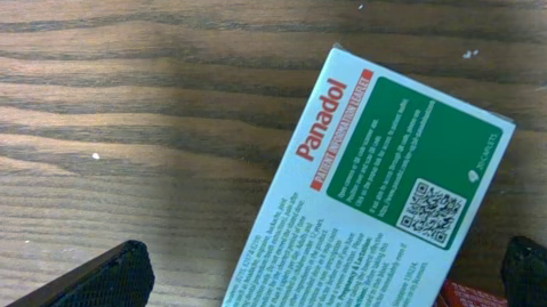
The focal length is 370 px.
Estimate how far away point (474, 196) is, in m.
0.093
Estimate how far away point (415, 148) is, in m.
0.095
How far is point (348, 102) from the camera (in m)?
0.097
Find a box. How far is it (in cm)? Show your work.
Position in the image: (395, 151)
Opposite edges: (271, 187), (451, 264)
Size in the image = √((451 − 271)² + (264 − 187)²) = 196 px
Real size ≈ 5.0 cm
Distance from the camera = focal length × real size ÷ size in the image = 370 × 5.0 ÷ 196 = 9.4 cm
